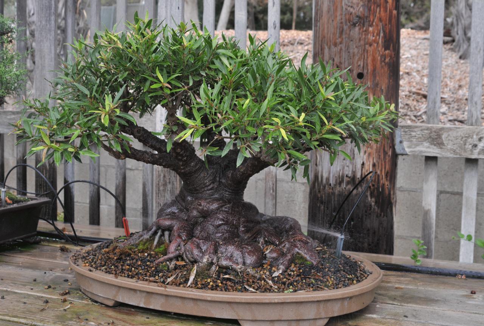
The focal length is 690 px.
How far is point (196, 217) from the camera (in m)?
1.596
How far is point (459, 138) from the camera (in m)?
1.961
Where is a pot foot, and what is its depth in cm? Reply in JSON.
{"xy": [285, 322], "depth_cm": 140.1}
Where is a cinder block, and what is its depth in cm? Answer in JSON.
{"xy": [293, 201], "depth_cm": 283.3}
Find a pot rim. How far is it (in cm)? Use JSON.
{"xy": [236, 297], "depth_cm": 136.5}
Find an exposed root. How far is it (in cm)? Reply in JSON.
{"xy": [228, 235], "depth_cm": 152.6}
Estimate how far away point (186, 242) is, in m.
1.514
